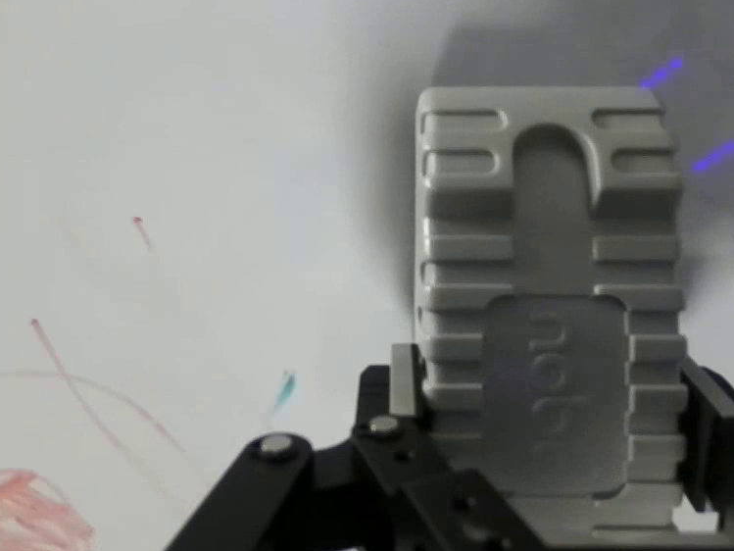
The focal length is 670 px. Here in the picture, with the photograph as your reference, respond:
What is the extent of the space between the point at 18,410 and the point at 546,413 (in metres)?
0.168

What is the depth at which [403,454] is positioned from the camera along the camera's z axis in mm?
116

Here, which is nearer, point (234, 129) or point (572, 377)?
point (572, 377)

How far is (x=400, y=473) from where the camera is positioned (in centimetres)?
10.9

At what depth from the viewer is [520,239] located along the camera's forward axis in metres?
0.138

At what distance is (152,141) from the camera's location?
201mm

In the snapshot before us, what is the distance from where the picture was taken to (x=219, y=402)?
0.215m

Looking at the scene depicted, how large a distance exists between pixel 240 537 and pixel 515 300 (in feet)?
0.234

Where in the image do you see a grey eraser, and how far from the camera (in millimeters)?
[553, 314], 136 millimeters

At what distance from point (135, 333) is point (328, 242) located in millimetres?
66

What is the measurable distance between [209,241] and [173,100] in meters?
0.042

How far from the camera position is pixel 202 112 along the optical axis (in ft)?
0.655

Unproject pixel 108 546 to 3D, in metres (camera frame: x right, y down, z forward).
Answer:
(-0.086, 0.091, 0.227)

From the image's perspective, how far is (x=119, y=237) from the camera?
8.12 inches

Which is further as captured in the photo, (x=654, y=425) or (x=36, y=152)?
(x=36, y=152)

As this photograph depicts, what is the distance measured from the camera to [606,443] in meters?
0.135

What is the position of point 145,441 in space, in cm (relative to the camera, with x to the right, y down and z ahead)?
(-7.1, 5.4, 21.8)
